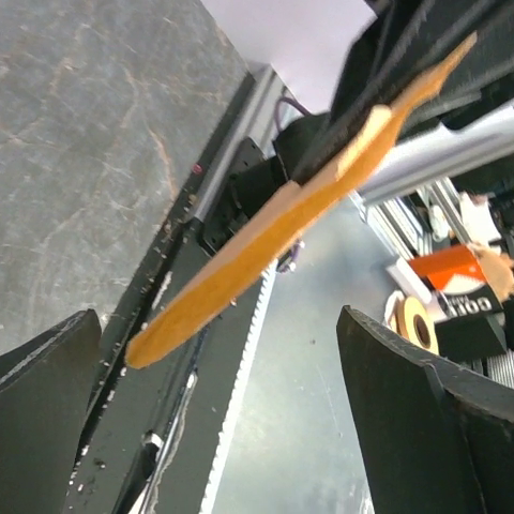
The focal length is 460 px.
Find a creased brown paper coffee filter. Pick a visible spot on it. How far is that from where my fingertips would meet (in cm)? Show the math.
Where the fingertips would meet: pixel (218, 316), depth: about 14.9 cm
Creased brown paper coffee filter: pixel (297, 206), depth: about 12.3 cm
Forward = object depth - fingertip depth = 12.3 - 14.9 = -2.6 cm
Right of the fingertips: about 2.1 cm
Down from the fingertips: about -3.2 cm
Total distance = sqrt(forward^2 + right^2 + down^2) = sqrt((-2.6)^2 + 2.1^2 + (-3.2)^2) = 4.6 cm
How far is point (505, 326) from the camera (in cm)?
343.6
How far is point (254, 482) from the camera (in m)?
0.418
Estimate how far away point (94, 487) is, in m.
0.306
